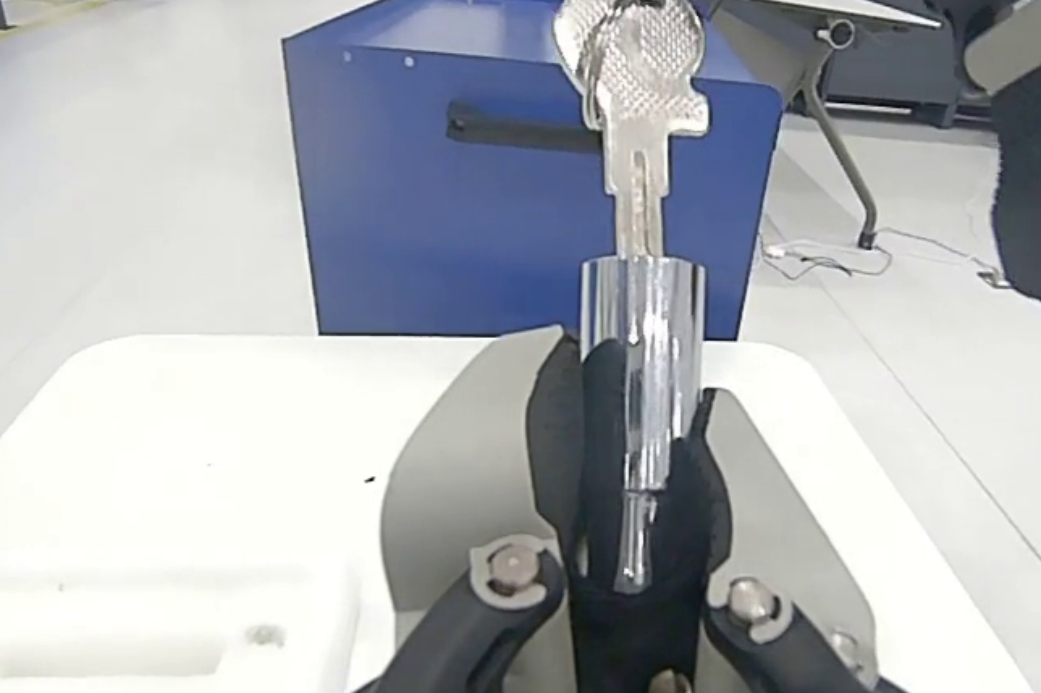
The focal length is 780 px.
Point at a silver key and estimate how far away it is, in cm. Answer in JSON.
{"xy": [626, 34], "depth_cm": 13.4}
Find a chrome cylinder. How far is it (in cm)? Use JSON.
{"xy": [640, 306], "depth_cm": 11.5}
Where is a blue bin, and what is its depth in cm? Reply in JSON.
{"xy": [455, 205], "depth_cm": 66.8}
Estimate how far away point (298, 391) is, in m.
0.573
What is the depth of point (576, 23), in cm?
13.6
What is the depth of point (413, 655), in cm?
7.8
